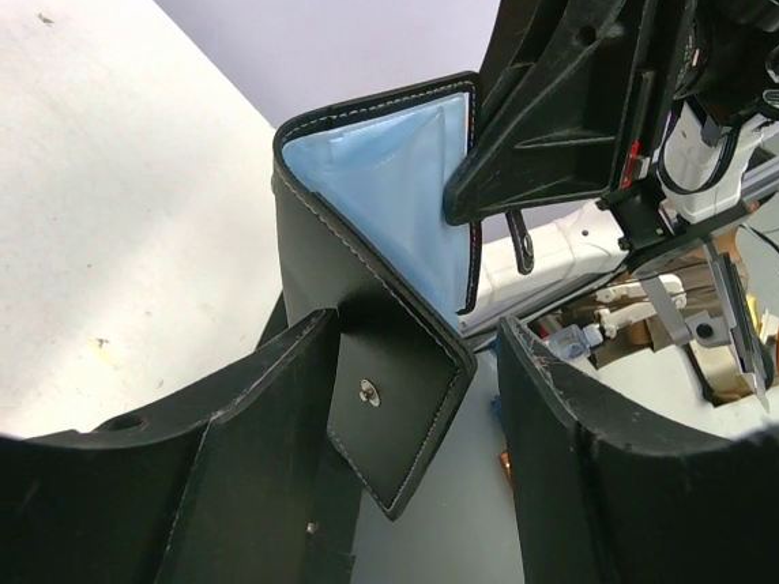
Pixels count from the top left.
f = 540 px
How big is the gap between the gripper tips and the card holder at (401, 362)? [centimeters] 2.1 cm.
